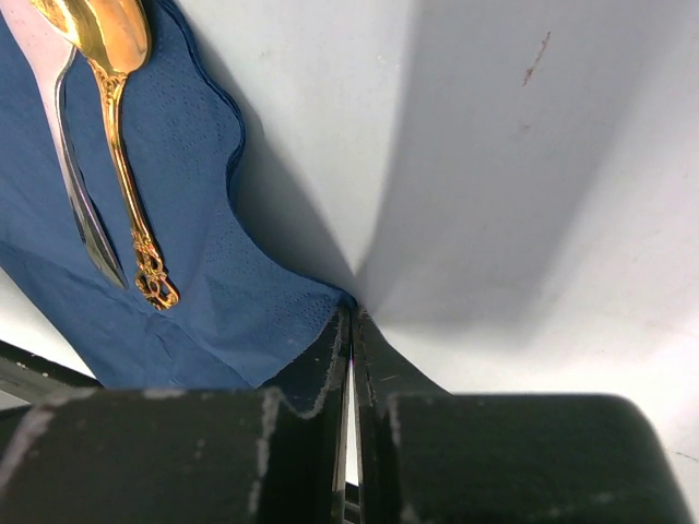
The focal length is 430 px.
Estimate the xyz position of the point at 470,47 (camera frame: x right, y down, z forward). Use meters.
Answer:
(0.022, -0.042, 0.082)

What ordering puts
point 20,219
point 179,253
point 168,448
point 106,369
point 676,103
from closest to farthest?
point 168,448
point 676,103
point 179,253
point 20,219
point 106,369

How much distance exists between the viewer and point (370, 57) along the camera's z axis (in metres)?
0.090

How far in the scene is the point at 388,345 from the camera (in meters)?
0.105

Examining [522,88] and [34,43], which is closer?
[522,88]

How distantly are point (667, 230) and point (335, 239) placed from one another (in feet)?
0.278

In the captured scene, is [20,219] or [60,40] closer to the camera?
[60,40]

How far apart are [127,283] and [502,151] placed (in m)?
0.175

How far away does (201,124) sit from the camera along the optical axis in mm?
112

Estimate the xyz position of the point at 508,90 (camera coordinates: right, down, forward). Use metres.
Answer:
(0.031, -0.035, 0.085)

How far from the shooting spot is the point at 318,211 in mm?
126

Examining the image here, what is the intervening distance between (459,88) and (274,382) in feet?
0.232

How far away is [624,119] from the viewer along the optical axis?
8.2 centimetres

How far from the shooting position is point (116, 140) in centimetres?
12.5

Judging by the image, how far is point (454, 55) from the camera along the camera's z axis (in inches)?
3.31

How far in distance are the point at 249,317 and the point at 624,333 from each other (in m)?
0.128

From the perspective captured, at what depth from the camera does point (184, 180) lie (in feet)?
0.427
